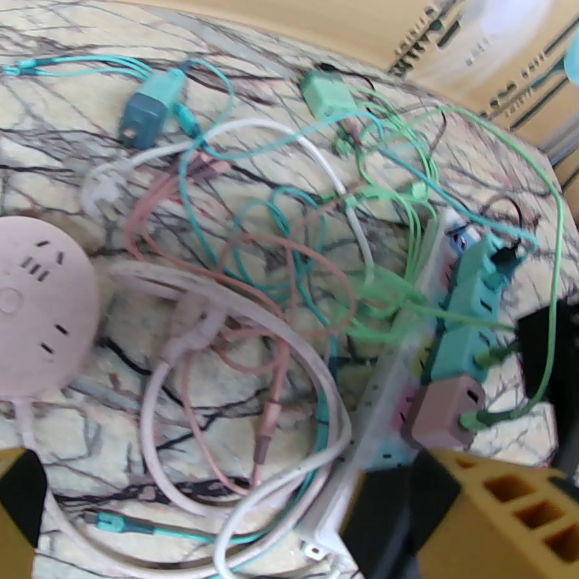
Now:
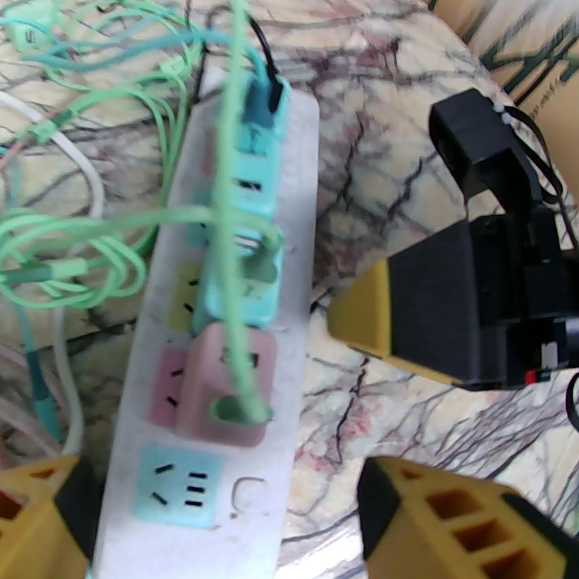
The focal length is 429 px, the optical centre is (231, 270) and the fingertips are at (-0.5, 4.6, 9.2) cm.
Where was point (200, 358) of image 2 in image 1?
[453, 392]
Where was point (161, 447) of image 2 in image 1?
[390, 442]
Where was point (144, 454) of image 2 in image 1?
[380, 444]
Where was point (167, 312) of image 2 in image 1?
[412, 362]
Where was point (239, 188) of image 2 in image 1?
[481, 306]
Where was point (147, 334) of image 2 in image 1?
[400, 371]
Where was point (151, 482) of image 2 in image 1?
[379, 463]
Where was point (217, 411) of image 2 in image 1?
[463, 422]
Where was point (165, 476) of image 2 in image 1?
[386, 461]
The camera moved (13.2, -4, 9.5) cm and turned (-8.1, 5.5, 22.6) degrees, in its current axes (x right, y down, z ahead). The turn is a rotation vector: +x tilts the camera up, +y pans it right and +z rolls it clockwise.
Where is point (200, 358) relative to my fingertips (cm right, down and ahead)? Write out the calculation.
In image 1: (453, 392)
Lens distortion: too large to triangulate
Depth by eye ≈ 14.9 cm
Right of the camera = (x - centre x) × depth / focal length = (200 - 231) × 14.9 / 429 = -1.1 cm
Down from the camera = (y - centre y) × depth / focal length = (358 - 270) × 14.9 / 429 = 3.1 cm
From the fingertips = (right, down, depth) - fingertips = (-1.1, 3.1, 14.9) - (-0.5, 4.6, 9.2) = (-0.6, -1.5, 5.7) cm
Is that point where the fingertips would close? no
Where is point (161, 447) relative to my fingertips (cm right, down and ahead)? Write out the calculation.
In image 1: (390, 442)
Lens distortion: too large to triangulate
Depth by eye ≈ 16.0 cm
Right of the camera ≈ -2.8 cm
Down from the camera ≈ 7.1 cm
From the fingertips = (right, down, depth) - fingertips = (-2.8, 7.1, 16.0) - (-0.5, 4.6, 9.2) = (-2.3, 2.5, 6.8) cm
Is that point where the fingertips would close? no
